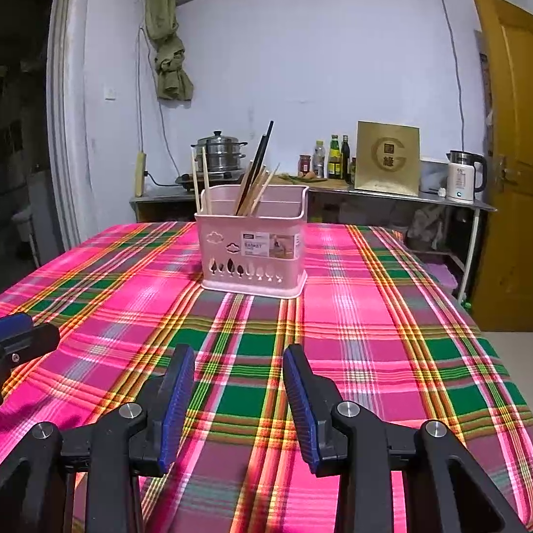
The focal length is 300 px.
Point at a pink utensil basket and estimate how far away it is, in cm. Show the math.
Location: (256, 253)
Edge pixels: (199, 240), (304, 242)
Apparent span = √((304 - 199)² + (242 - 240)²) = 105 px
Physical span ≈ 14.1 cm
Depth = focal length · physical span / apparent span = 300 · 14.1 / 105 = 40.3 cm
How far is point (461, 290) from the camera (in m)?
1.18
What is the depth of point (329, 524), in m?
0.13
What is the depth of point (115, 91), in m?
1.19
